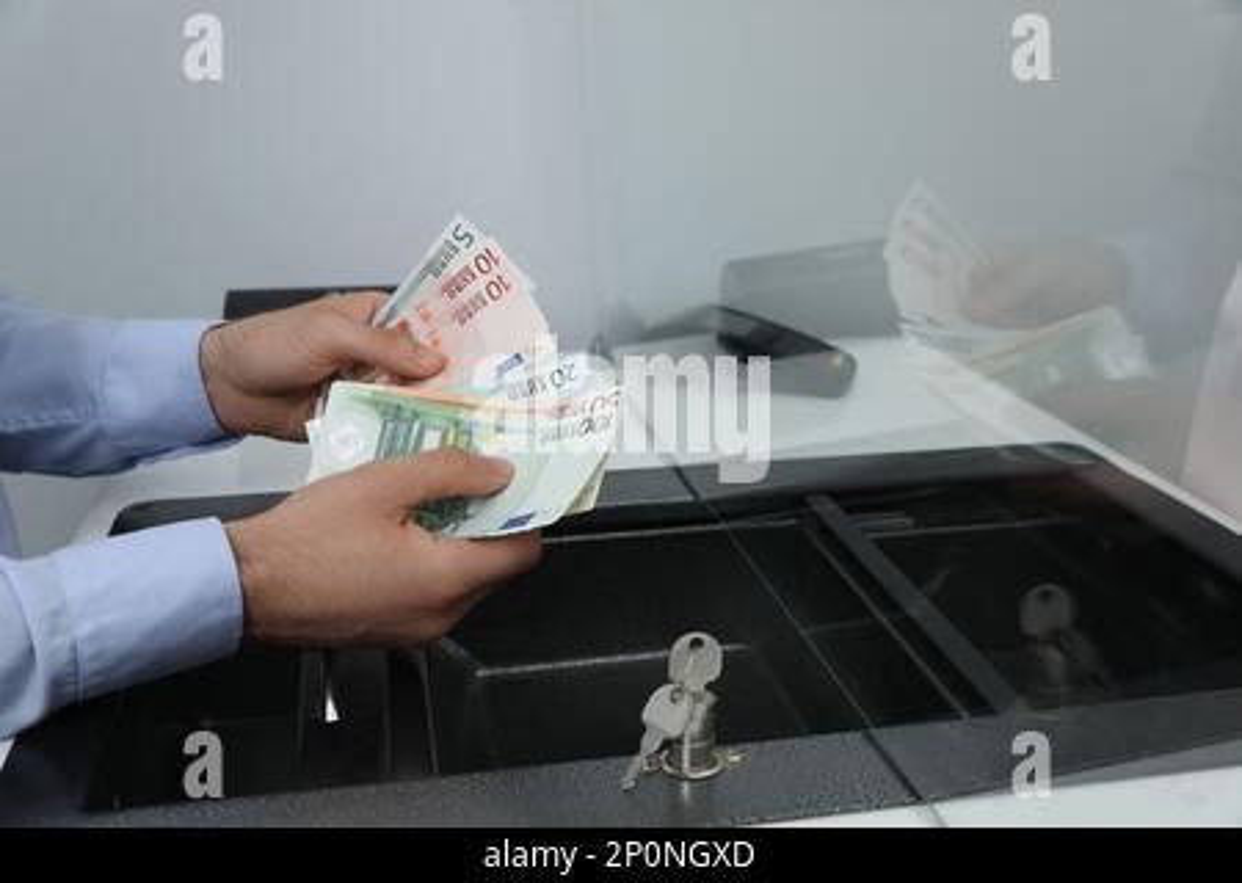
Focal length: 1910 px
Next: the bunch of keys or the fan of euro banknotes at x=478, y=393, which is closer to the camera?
The bunch of keys.
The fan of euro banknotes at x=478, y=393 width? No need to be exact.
Around 0.15 metres.
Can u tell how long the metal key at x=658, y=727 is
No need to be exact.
Around 0.05 metres.
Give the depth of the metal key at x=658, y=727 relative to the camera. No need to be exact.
Around 0.77 metres.
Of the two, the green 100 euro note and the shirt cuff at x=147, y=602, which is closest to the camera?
The shirt cuff.
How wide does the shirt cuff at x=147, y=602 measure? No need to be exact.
Around 0.08 metres.
